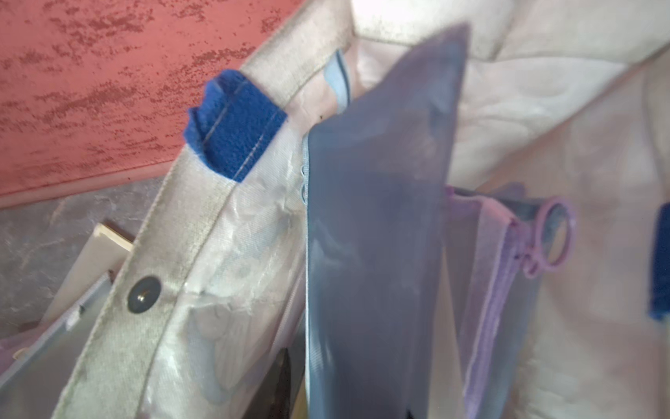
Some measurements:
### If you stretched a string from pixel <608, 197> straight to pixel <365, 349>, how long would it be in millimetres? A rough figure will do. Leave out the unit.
123

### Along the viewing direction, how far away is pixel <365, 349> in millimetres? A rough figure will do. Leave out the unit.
87

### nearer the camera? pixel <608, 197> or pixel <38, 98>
pixel <608, 197>

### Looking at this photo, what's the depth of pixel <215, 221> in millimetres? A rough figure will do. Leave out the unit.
119

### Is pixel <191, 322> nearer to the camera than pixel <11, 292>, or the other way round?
pixel <191, 322>

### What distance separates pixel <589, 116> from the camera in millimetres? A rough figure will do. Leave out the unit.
137

